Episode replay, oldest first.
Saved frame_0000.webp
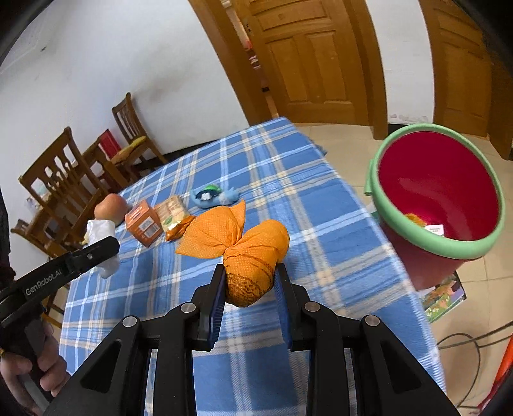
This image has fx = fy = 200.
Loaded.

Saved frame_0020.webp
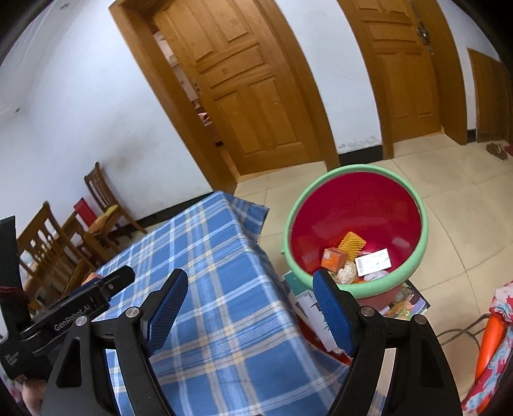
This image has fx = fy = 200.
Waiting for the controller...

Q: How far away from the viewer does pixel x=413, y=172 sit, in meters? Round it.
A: ~0.95 metres
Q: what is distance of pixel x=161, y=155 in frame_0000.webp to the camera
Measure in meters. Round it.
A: ~1.75 metres
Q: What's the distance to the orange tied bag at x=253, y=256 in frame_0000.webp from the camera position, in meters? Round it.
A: ~0.11 metres
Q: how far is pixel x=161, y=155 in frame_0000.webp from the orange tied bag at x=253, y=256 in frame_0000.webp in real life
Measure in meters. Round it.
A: ~1.98 metres
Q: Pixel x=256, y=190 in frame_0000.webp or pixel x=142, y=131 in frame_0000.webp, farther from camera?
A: pixel x=142, y=131 in frame_0000.webp
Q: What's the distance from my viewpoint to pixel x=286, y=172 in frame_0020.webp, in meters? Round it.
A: ~1.57 metres
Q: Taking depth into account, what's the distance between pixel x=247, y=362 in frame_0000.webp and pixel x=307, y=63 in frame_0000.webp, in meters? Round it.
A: ~1.60 metres
